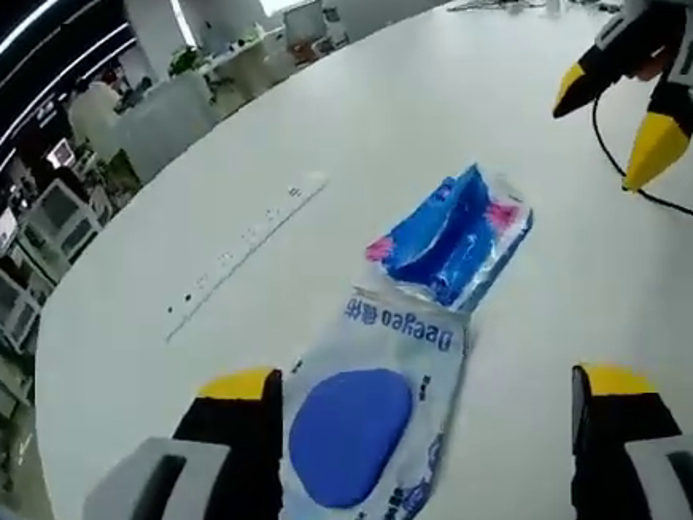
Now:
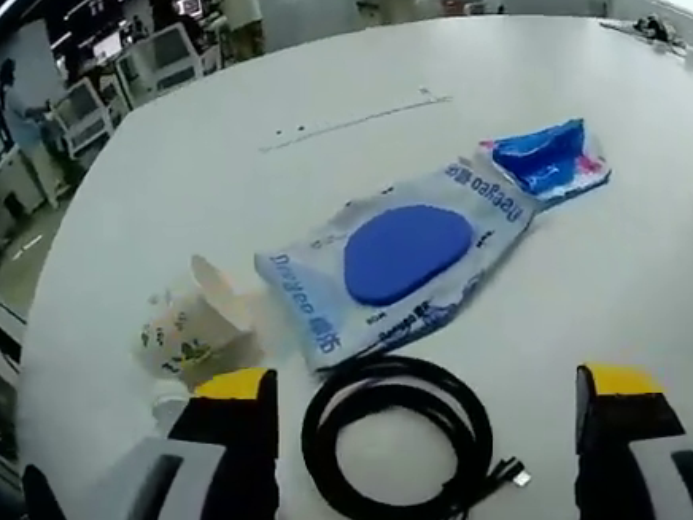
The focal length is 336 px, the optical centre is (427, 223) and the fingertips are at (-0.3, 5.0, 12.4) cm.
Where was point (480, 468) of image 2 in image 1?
out of view
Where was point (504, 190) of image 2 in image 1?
[421, 316]
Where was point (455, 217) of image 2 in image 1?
[381, 373]
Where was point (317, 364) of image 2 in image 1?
out of view
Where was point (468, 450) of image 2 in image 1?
out of view
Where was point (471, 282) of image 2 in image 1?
[432, 450]
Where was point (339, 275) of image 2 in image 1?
[299, 489]
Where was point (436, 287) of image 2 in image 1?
[400, 464]
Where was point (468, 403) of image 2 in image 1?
out of view
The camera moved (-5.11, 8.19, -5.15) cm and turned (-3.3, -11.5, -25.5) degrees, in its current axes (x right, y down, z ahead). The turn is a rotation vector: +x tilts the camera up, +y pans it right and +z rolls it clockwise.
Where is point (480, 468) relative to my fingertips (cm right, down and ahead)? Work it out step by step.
In image 1: out of view, so can't triangulate
Depth ≈ 14.3 cm
Right of the camera ≈ 2.8 cm
Down from the camera ≈ 13.2 cm
From the fingertips = (right, down, depth) - fingertips = (2.8, 13.2, 14.3) - (-0.3, 5.0, 12.4) = (3.1, 8.2, 1.9) cm
Would closing now pinch that exact spot? no
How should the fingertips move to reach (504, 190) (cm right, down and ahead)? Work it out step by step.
In image 1: (421, 316)
Lens distortion: small
Corrected for the turn = (421, 316) rotated by (3.3, 11.5, 25.5) degrees = (451, 300)
Disparity in y = 300 - 190 = 110 px
Pixels from centre = 300 - 223 = 77 px
Depth = (focal length * move down - pixels from centre * move ahead) / disparity = (336 * 8.19 - 77 * (-5.15)) / 110 = (2751.84 - (-396.55)) / 110 = 3148.39 / 110 = 28.6 cm
Right of the camera ≈ 6.7 cm
Down from the camera ≈ -2.9 cm
From the fingertips = (right, down, depth) - fingertips = (6.7, -2.9, 28.6) - (-0.3, 5.0, 12.4) = (7.0, -7.9, 16.2) cm
Would closing now pinch that exact spot? no
